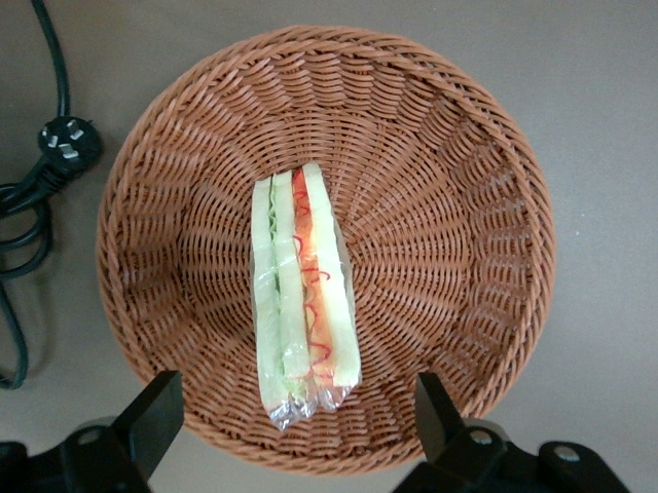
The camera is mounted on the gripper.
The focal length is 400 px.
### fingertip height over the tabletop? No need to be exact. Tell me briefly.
The tool tip's height over the tabletop is 152 millimeters.

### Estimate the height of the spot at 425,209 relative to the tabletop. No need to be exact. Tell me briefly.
The spot at 425,209 is 21 millimeters above the tabletop.

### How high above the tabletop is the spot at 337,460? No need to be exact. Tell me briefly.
Relative to the tabletop, the height of the spot at 337,460 is 57 millimeters.

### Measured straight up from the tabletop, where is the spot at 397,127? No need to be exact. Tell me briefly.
Measured up from the tabletop, the spot at 397,127 is at 16 millimeters.

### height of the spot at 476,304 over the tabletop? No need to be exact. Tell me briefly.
Measured up from the tabletop, the spot at 476,304 is at 24 millimeters.

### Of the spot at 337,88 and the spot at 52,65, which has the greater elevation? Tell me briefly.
Of the spot at 337,88 and the spot at 52,65, the spot at 337,88 is higher.

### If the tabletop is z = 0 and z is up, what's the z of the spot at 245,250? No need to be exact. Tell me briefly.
The spot at 245,250 is 18 millimeters above the tabletop.

